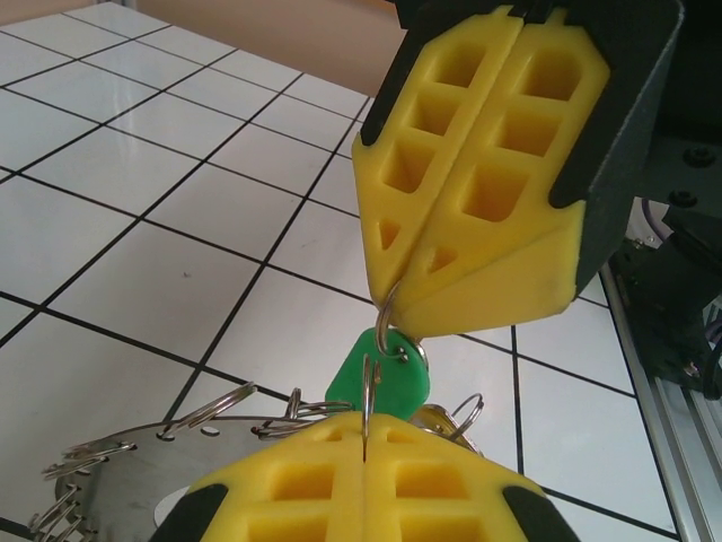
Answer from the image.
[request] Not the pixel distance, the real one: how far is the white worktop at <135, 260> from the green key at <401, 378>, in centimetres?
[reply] My estimate is 26.2 cm.
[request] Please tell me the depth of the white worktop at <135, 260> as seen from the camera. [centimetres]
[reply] Depth: 30.5 cm.
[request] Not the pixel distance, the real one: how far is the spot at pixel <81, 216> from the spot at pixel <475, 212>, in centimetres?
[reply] ~32.4 cm
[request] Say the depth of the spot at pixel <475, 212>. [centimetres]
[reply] Estimated at 8.9 cm.
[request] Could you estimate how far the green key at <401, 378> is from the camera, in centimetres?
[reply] I'd estimate 10.2 cm.
